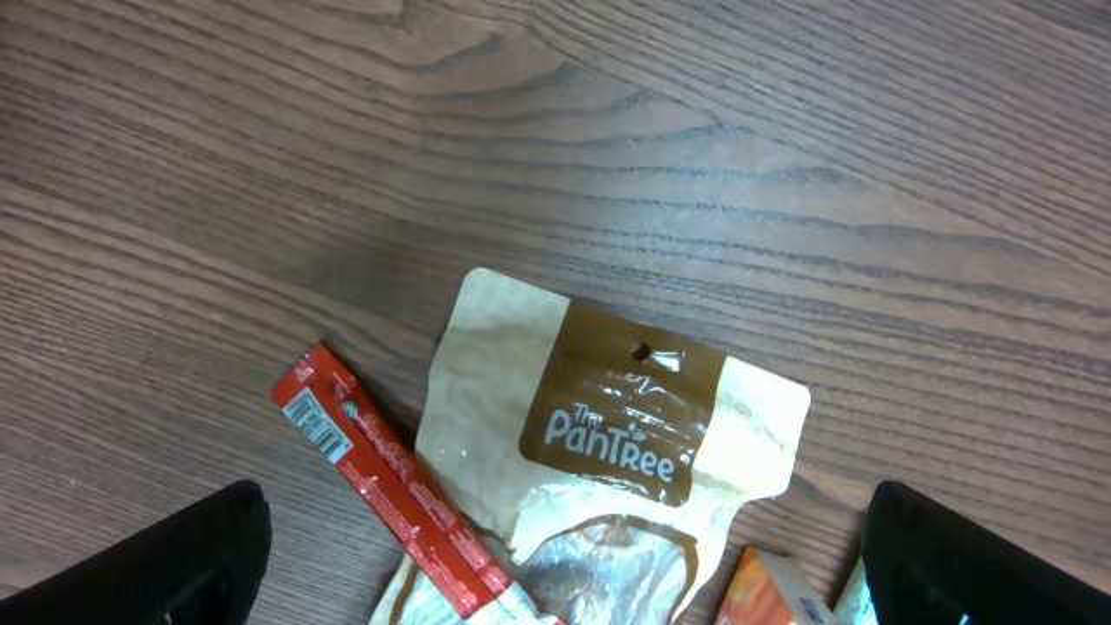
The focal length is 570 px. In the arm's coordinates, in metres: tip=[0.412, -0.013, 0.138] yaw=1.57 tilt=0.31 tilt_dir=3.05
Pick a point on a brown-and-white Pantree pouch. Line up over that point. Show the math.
Brown-and-white Pantree pouch: pixel (603, 436)
Spot straight below the gripper: (545, 351)
Gap right in the image ≈ 0.022 m
Gap up in the image ≈ -0.032 m
Image right, in the arm's axes = (cos(yaw), sin(yaw)) = (cos(1.57), sin(1.57)) = (0.001, 1.000)
Image up, in the arm's axes = (-sin(yaw), cos(yaw)) = (-1.000, 0.001)
Move = gap right · image right + gap up · image up = 0.022 · (0.001, 1.000) + (-0.032) · (-1.000, 0.001) = (0.032, 0.022) m
Goal = tip + move = (0.412, -0.013) + (0.032, 0.022) = (0.444, 0.009) m
Length of the move = √(0.032² + 0.022²) = 0.039 m
Lined up before the move (within 0.02 m)? 0.039 ≥ 0.02, so no
